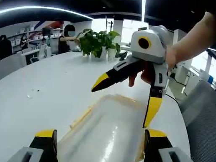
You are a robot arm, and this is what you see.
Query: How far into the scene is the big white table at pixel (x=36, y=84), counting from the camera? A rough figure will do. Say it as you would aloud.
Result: Thirty-three centimetres
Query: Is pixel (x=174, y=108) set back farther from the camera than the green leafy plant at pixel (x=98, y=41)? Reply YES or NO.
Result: NO
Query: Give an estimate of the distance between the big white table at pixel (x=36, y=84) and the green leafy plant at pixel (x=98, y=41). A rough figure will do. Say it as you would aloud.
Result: Fifty centimetres
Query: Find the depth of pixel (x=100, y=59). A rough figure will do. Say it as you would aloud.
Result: Seventy-five centimetres
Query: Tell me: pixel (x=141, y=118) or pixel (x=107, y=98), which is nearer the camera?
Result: Pixel (x=141, y=118)
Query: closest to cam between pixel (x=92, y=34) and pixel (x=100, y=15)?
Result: Pixel (x=92, y=34)
